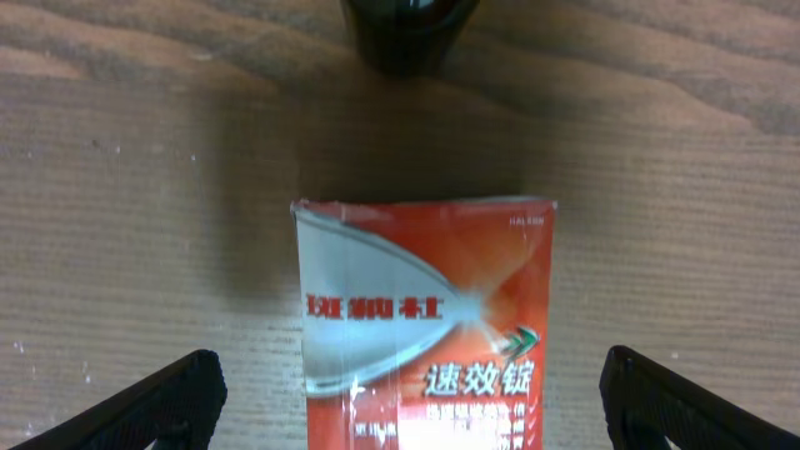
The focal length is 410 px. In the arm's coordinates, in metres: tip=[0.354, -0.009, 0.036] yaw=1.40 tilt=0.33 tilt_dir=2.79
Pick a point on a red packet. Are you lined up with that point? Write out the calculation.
Red packet: at (426, 273)
Going straight down, the gripper lands at: (396, 349)
Gap right in the image ≈ 0.008 m
Gap up in the image ≈ 0.020 m
Image right, in the arm's axes = (cos(yaw), sin(yaw)) = (cos(1.40), sin(1.40)) = (0.170, 0.985)
Image up, in the arm's axes = (-sin(yaw), cos(yaw)) = (-0.985, 0.170)
Move = gap right × image right + gap up × image up = 0.008 × (0.170, 0.985) + 0.020 × (-0.985, 0.170) = (-0.018, 0.011) m
Target = tip + move = (0.354, -0.009) + (-0.018, 0.011) = (0.336, 0.002) m
Distance to move = √((-0.018)² + 0.011²) = 0.021 m
Lined up (within 0.02 m)? 0.021 ≥ 0.02, so no
